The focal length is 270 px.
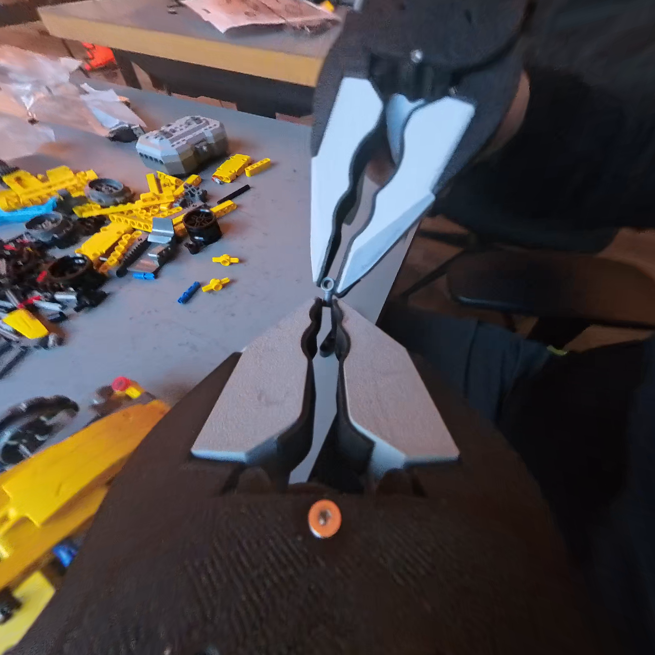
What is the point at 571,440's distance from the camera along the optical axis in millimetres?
182

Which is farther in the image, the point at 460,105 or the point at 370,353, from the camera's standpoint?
the point at 460,105

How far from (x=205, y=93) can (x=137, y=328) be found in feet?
1.727

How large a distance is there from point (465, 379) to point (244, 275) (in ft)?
0.800

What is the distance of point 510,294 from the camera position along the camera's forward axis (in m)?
0.295

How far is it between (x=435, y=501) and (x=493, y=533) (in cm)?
1.0

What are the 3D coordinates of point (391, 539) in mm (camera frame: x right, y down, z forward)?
(11, 36, 47)

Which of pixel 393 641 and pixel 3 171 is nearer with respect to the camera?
pixel 393 641

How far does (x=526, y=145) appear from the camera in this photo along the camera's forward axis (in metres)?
0.216

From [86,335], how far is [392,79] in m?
0.259

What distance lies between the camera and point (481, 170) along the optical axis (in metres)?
0.237

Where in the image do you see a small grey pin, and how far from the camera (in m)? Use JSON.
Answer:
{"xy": [328, 285], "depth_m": 0.146}

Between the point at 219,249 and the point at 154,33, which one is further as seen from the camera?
the point at 154,33

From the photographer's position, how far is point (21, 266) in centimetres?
23.6

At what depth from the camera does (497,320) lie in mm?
1067

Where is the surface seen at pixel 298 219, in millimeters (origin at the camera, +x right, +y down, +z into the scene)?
(-31, -116, 296)

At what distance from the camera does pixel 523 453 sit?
212 millimetres

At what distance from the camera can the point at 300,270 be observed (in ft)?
0.829
